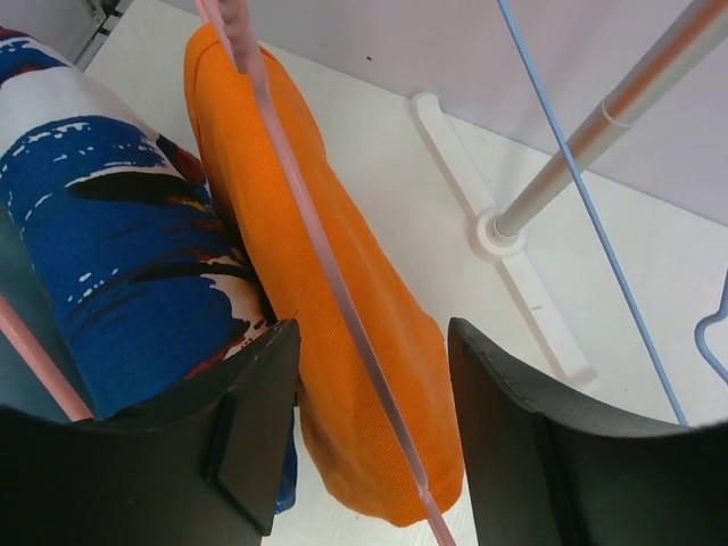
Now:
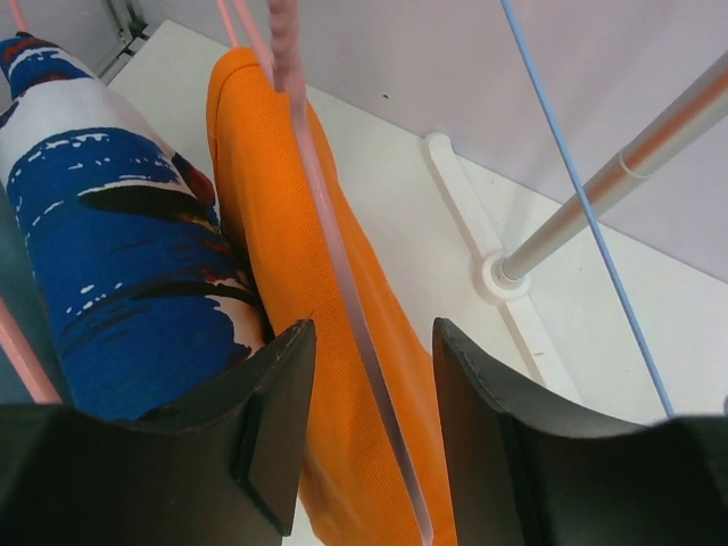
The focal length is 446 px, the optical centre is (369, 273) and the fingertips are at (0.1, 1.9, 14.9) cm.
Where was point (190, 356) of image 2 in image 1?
[190, 334]
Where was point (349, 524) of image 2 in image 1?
[357, 479]
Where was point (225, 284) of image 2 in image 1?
[220, 263]
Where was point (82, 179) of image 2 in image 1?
[68, 170]
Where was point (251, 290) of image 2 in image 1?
[246, 266]
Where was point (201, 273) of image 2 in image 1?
[195, 253]
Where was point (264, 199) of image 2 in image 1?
[246, 180]
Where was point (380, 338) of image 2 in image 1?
[371, 311]
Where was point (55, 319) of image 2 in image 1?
[58, 307]
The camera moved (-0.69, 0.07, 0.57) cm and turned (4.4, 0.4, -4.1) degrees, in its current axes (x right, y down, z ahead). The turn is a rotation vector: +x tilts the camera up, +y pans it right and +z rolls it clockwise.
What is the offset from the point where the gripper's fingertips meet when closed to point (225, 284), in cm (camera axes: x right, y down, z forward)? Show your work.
Match in image 1: (220, 263)
Lens distortion: small
Corrected for the turn = (220, 263) rotated by (-4.4, -0.4, 4.1) degrees = (216, 286)
Parallax in x = 216 - 225 = -9 px, too small to triangulate
Depth ~ 23.9 cm
Right of the camera = (x - centre x) * depth / focal length = (225 - 369) * 23.9 / 446 = -7.7 cm
Down from the camera = (y - centre y) * depth / focal length = (284 - 273) * 23.9 / 446 = 0.6 cm
Offset = (right, down, depth) - fingertips = (-7.7, 0.6, 23.9) - (0.1, 1.9, 14.9) = (-7.8, -1.3, 9.0) cm
Would closing now pinch that exact spot? no
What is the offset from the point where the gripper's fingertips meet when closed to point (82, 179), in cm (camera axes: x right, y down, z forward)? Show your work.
Match in image 1: (68, 170)
Lens distortion: small
Corrected for the turn = (68, 170) rotated by (-4.4, -0.4, 4.1) degrees = (75, 184)
Parallax in x = 75 - 82 = -7 px, too small to triangulate
Depth ~ 19.7 cm
Right of the camera ~ -12.9 cm
Down from the camera ~ -4.2 cm
Offset = (right, down, depth) - fingertips = (-12.9, -4.2, 19.7) - (0.1, 1.9, 14.9) = (-13.0, -6.1, 4.8) cm
Would closing now pinch that exact spot? no
